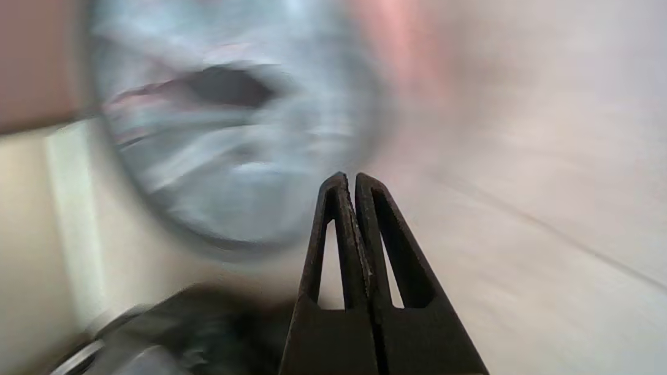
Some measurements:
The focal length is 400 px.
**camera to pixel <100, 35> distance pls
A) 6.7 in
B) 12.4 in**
B

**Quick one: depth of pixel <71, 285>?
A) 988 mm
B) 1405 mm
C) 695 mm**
A

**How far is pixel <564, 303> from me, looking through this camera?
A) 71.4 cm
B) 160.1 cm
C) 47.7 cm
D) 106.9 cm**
C

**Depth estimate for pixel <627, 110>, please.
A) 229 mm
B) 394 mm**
B

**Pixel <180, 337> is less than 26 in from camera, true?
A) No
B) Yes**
B

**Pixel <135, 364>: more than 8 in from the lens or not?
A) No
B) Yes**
B

